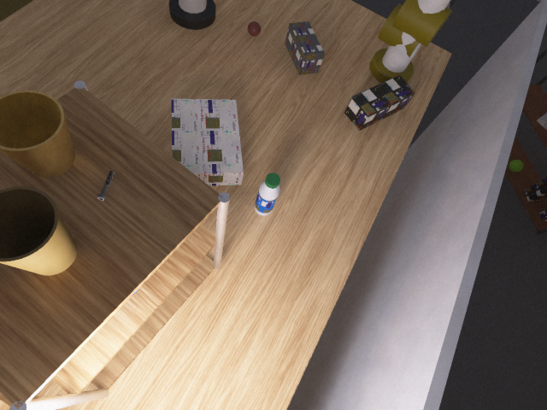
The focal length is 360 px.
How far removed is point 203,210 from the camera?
0.469 metres

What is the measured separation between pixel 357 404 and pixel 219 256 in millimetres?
383

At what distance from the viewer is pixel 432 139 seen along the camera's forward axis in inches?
51.21

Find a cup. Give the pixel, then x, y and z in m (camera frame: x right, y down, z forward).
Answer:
[31, 230], at (-0.267, 0.028, 0.399)

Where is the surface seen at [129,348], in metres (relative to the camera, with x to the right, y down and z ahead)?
(-0.270, 0.269, 0.681)

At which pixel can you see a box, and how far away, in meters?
(303, 48), 1.006 meters

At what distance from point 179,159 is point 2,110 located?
41.4 centimetres

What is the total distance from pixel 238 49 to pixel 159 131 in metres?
0.367

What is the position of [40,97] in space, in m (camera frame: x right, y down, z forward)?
(-0.266, -0.123, 0.415)

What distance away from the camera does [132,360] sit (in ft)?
2.230

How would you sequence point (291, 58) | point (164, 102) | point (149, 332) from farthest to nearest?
point (291, 58), point (164, 102), point (149, 332)

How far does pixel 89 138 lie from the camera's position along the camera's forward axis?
48.4 centimetres

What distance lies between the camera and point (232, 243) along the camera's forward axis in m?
0.812

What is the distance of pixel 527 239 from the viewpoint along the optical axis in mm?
1871

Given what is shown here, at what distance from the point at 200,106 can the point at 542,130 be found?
1.810 meters

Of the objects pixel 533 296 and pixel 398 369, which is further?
pixel 533 296

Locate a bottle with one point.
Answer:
[267, 194]

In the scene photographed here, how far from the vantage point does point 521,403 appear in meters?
1.515

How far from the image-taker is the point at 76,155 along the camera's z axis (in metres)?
0.471

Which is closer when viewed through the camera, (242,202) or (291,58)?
(242,202)
